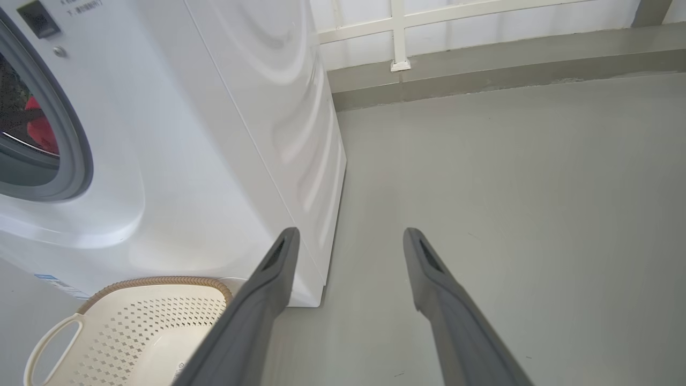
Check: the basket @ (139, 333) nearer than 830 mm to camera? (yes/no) yes
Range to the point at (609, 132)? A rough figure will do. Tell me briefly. 659 mm or so.
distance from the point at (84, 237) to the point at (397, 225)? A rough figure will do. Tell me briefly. I get 561 mm.
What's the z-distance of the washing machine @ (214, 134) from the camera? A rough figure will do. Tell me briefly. Depth: 223 mm.
